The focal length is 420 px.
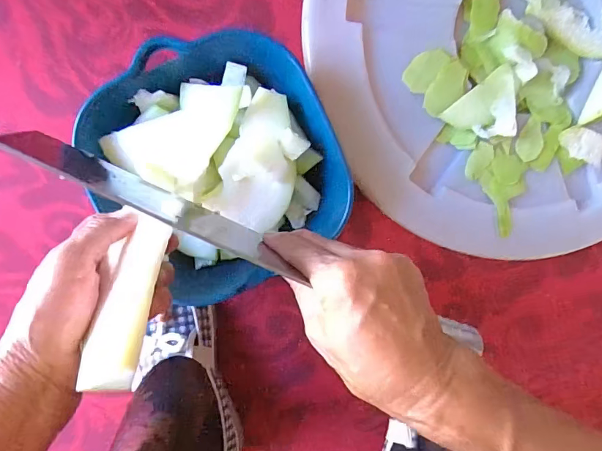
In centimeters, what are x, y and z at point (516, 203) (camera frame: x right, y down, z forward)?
(23.5, -2.4, 45.4)

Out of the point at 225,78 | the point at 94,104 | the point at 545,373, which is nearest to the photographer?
the point at 94,104

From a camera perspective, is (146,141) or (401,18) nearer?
(146,141)

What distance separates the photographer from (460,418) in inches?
8.59

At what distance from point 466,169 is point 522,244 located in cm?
10.8

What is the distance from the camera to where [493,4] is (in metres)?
0.439

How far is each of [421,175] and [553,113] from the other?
0.161m

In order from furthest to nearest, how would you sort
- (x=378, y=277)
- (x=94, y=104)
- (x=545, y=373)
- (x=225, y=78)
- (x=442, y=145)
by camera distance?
(x=545, y=373), (x=442, y=145), (x=225, y=78), (x=94, y=104), (x=378, y=277)

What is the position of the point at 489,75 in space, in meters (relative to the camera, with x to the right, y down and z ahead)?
(0.201, -0.159, 0.443)

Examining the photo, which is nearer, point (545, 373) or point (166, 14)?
point (166, 14)

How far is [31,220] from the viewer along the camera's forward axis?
440 millimetres

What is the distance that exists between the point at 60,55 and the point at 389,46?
1.095 feet

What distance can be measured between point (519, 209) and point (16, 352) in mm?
466

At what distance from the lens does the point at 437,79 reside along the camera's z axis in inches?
16.96

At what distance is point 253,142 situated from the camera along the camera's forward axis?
0.377m

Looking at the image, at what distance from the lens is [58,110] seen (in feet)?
1.398

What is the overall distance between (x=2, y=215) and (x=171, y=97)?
0.223 meters

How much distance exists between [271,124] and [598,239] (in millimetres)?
398

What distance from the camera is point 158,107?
383 mm

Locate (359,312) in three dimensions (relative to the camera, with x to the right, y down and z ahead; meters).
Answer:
(0.032, 0.047, 0.223)

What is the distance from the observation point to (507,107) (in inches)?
17.06

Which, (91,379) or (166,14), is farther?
(166,14)

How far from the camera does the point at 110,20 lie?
0.424 metres
